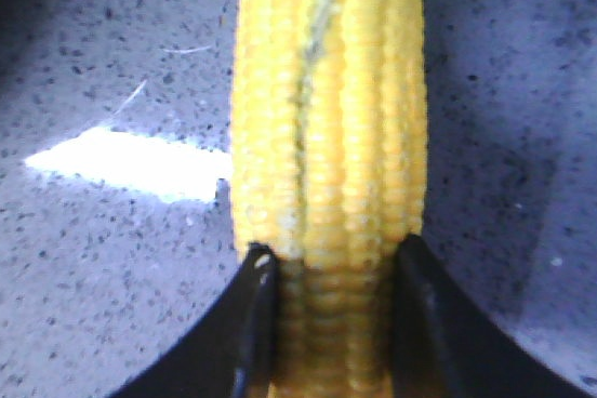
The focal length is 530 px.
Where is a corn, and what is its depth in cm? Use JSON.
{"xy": [330, 80], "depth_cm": 10.6}
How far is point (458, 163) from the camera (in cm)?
16.3
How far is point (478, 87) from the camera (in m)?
0.16
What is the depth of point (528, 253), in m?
0.16
